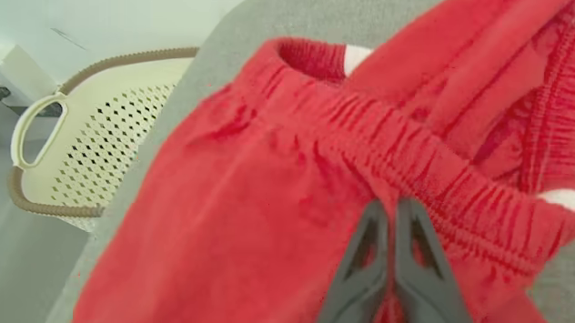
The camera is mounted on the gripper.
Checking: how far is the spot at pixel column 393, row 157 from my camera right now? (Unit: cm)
10.2 cm.
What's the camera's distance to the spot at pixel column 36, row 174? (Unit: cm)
54.9 cm.
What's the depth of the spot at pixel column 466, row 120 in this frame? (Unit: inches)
4.2 in.
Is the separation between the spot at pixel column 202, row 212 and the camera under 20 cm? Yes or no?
Yes.
